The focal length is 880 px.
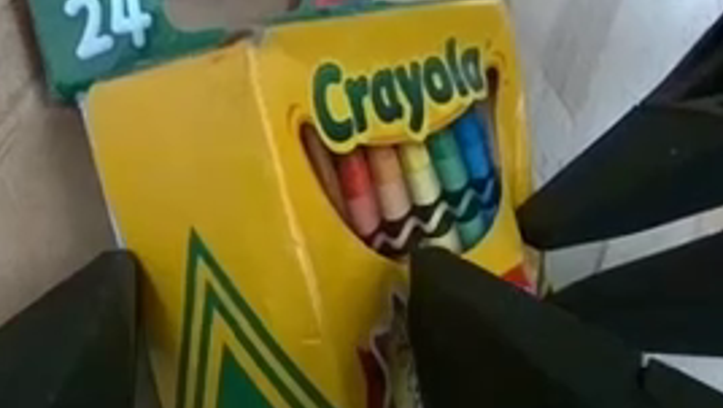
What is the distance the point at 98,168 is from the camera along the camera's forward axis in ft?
0.342

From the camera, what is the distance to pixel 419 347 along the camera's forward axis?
0.347 feet

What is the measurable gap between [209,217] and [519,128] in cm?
6.3

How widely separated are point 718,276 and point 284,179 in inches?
3.47

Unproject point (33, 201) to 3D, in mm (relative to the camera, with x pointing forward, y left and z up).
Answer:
(97, 38, 0)

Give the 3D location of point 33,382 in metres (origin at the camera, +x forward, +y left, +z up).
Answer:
(0.068, 0.026, -0.014)

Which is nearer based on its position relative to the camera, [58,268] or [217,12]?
[58,268]

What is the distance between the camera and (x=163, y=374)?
0.103 meters

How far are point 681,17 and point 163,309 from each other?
0.191 metres

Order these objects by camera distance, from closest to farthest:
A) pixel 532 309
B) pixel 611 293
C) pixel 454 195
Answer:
pixel 532 309, pixel 454 195, pixel 611 293

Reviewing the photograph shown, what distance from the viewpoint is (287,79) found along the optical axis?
0.305 ft

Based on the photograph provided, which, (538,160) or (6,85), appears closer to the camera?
(6,85)

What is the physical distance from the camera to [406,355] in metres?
0.108

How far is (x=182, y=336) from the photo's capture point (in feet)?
0.331

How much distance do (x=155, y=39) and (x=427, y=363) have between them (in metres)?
0.052

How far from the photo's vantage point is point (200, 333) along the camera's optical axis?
3.93 inches

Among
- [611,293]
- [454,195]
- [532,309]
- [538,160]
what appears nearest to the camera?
[532,309]

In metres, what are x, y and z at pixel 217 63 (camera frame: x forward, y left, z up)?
(0.089, 0.015, 0.015)

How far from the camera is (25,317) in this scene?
80 millimetres

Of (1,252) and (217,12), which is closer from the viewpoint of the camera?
(1,252)

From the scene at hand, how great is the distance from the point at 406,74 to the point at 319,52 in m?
0.018

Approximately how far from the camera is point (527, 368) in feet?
0.268
